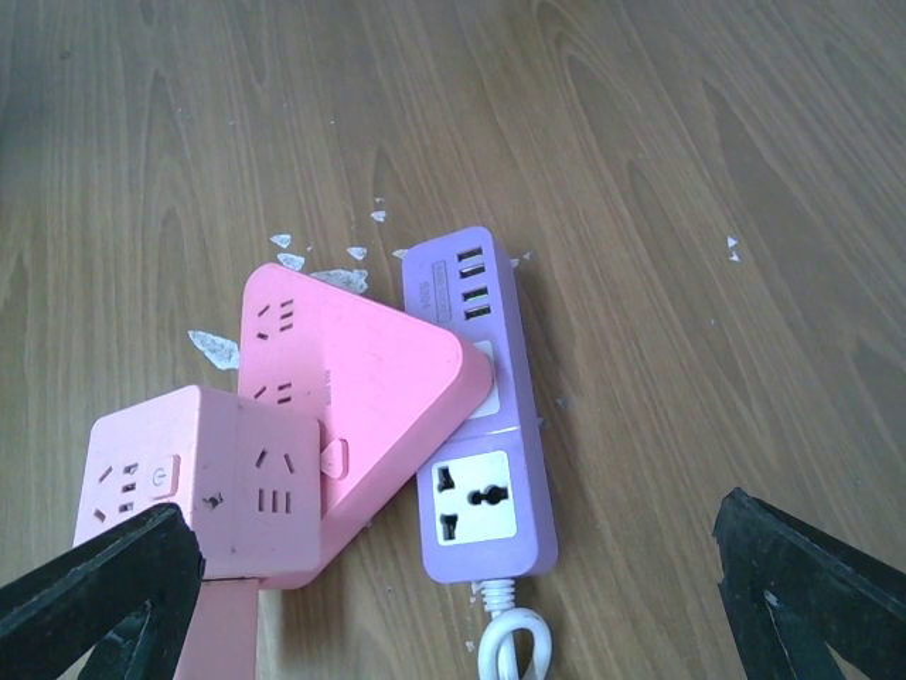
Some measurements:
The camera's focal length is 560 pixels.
Input: Suppose a robot labels objects in order along a horizontal pass, and the purple power strip at column 496, row 437 gets an earlier label than the pink triangular adapter at column 348, row 376. Did it start at the left or right?
Output: Right.
Input: In top-left-origin pixel coordinates, is the y of the pink cube adapter at column 198, row 480 minus the y of the pink triangular adapter at column 348, row 376 negative or positive?
Output: Positive.
Input: Would it be wrong to deny that the pink cube adapter at column 198, row 480 is to the right of the purple power strip at column 496, row 437, from the camera's perspective?
Output: No.
Input: Which of the two gets the larger horizontal pixel coordinate, the pink cube adapter at column 198, row 480 or the pink triangular adapter at column 348, row 376?
Output: The pink triangular adapter.
